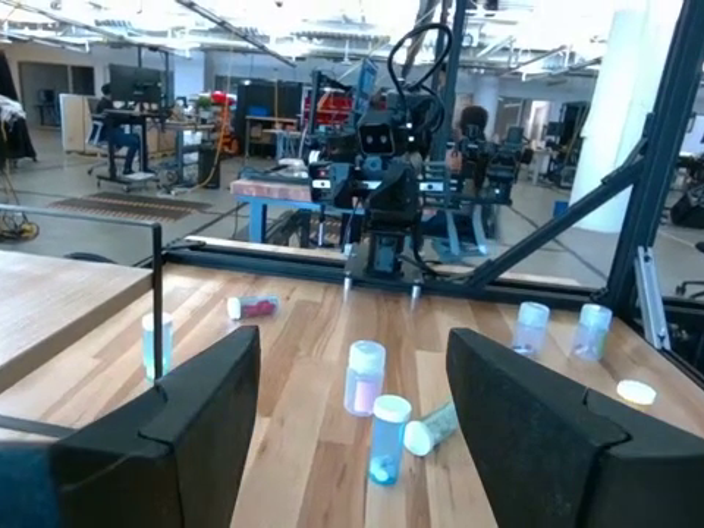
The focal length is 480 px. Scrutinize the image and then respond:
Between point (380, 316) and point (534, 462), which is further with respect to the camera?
point (380, 316)

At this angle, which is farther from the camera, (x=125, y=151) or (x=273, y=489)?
(x=125, y=151)

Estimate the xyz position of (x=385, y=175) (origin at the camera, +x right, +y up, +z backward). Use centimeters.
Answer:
(4.3, 12.0, -65.0)

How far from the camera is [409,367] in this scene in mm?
529

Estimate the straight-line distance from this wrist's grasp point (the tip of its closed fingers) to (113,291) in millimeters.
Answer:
219

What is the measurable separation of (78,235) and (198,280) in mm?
3536

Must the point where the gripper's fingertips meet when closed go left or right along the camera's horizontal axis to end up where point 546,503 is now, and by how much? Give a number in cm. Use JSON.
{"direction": "right", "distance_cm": 2.6}

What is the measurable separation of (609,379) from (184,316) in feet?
1.673

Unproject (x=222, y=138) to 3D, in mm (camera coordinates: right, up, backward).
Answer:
(-1237, 1190, -4443)

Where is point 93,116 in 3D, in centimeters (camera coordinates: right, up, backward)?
(-244.0, 139.0, -430.3)

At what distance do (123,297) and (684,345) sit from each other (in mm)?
799

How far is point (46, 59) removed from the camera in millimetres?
4361

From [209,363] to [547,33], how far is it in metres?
4.851

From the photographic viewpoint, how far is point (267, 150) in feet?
14.878

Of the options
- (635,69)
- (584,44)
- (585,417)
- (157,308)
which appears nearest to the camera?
(585,417)

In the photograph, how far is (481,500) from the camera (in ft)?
1.153

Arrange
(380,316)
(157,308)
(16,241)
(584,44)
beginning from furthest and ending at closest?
1. (584,44)
2. (16,241)
3. (380,316)
4. (157,308)

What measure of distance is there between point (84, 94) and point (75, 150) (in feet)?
1.804

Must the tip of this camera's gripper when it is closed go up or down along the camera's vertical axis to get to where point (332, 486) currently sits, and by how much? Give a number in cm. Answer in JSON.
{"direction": "down", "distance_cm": 14.4}

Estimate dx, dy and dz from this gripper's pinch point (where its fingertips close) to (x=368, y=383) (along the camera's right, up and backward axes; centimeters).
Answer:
(1.2, -8.5, -30.9)

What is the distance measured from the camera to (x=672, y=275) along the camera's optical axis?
361.0cm

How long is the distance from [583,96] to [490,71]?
2.817 feet

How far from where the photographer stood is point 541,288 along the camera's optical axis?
0.803 meters

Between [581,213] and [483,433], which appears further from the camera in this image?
[581,213]

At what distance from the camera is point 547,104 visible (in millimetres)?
4388

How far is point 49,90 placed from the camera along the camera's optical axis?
14.585ft

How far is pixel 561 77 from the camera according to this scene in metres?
4.348
